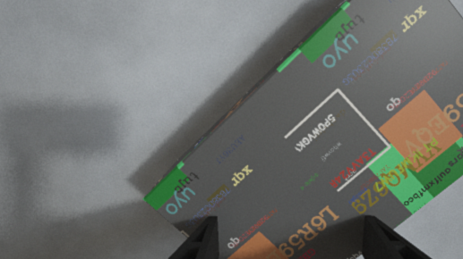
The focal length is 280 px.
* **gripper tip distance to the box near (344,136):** 1.7 in.
